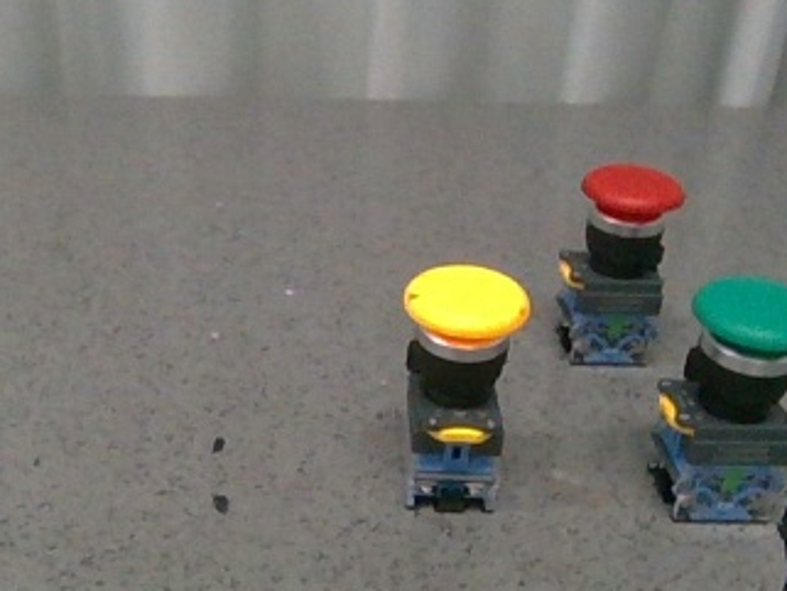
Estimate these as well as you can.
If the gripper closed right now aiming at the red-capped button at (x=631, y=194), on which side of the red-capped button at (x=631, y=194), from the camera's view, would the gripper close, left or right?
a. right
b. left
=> b
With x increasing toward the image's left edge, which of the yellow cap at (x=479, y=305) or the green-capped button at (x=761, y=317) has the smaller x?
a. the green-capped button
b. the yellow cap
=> a
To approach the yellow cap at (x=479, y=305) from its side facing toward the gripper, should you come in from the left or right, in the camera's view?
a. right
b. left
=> b
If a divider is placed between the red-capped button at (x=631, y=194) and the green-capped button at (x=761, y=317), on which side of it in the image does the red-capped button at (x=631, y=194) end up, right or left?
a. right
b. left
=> b
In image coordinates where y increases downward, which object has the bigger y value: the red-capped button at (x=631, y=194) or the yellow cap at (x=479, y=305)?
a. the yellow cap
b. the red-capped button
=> a
